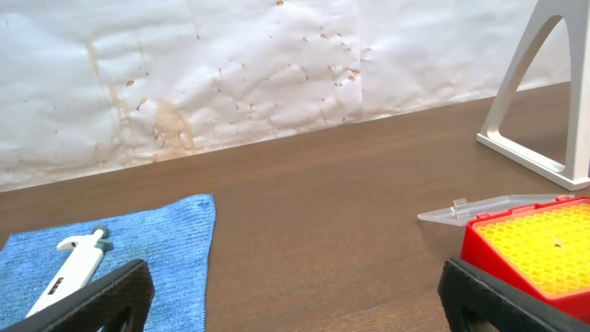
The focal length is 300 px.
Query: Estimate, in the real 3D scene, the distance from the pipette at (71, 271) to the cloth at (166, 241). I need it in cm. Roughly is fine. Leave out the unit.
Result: 10
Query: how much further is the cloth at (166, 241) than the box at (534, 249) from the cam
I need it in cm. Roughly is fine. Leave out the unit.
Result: 15
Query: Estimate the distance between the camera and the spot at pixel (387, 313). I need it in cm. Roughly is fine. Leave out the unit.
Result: 26
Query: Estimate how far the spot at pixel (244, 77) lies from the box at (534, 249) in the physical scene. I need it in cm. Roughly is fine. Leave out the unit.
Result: 49
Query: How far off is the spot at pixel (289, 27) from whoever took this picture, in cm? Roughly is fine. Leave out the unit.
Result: 54
